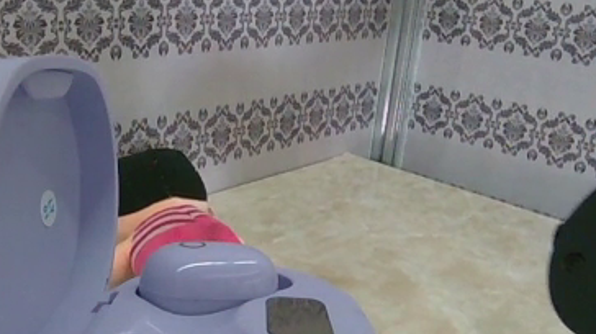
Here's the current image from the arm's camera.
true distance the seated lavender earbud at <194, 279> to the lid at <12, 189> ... 3cm
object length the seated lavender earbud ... 2cm
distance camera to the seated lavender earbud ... 9cm
